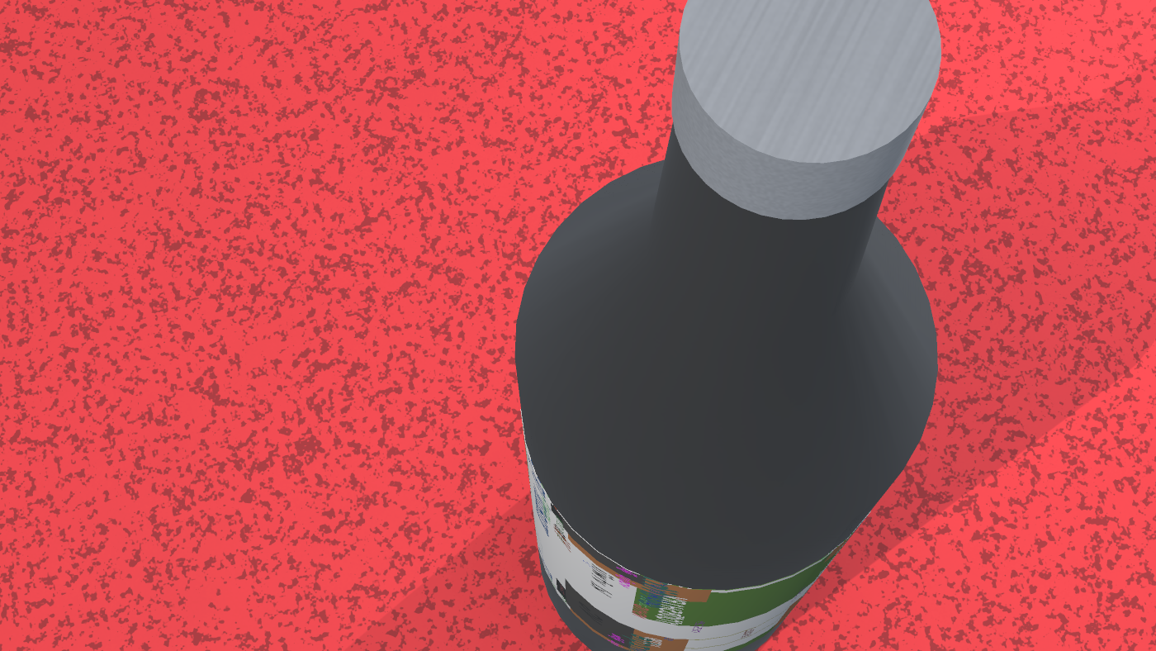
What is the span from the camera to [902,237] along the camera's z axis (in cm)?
50.7

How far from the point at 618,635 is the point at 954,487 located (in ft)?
0.41

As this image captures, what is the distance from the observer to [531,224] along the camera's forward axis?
50.8 cm

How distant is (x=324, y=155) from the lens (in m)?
0.52

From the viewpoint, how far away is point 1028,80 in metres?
0.52

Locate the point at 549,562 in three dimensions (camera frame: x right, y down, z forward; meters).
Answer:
(-0.007, 0.058, 0.408)

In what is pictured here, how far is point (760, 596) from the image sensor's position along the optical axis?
13.33 inches

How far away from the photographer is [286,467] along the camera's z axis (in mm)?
485

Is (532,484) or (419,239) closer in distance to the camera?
(532,484)

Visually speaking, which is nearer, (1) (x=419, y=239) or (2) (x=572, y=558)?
(2) (x=572, y=558)

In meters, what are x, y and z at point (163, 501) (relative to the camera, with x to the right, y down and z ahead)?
(-0.119, 0.051, 0.482)

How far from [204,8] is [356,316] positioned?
0.379ft

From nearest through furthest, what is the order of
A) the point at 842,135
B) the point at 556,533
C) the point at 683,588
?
the point at 842,135 → the point at 683,588 → the point at 556,533

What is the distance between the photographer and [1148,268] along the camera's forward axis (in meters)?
0.50

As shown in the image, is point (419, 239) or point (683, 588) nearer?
point (683, 588)

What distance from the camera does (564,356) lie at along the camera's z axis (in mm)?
281

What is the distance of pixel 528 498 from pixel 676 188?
27.2 cm

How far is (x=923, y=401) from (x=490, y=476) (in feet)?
0.69

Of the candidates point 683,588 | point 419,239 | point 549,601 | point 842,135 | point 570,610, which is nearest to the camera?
point 842,135

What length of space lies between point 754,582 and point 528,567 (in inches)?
6.46

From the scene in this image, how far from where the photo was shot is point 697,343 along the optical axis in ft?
0.82

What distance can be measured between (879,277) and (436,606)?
9.56 inches

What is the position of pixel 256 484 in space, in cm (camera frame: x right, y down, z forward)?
(-9.3, 4.6, 48.3)
